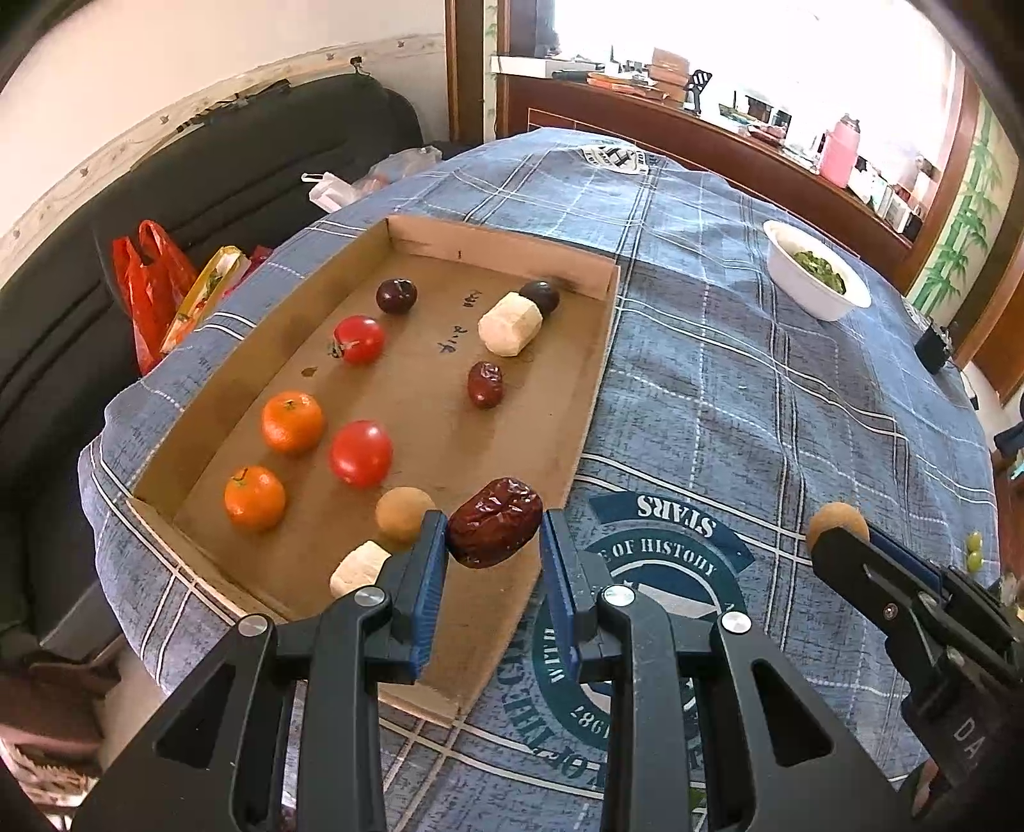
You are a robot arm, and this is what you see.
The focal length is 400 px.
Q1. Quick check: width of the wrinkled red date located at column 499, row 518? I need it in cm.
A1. 2.1 cm.

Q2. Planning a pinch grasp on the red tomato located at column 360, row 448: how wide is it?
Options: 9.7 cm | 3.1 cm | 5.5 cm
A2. 3.1 cm

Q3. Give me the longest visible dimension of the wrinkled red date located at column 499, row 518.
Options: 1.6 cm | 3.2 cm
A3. 3.2 cm

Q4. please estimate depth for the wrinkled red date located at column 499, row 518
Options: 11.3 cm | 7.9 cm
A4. 11.3 cm

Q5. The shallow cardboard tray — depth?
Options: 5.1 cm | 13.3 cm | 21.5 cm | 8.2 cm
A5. 21.5 cm

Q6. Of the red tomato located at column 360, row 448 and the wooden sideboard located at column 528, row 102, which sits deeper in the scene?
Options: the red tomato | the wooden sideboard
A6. the wooden sideboard

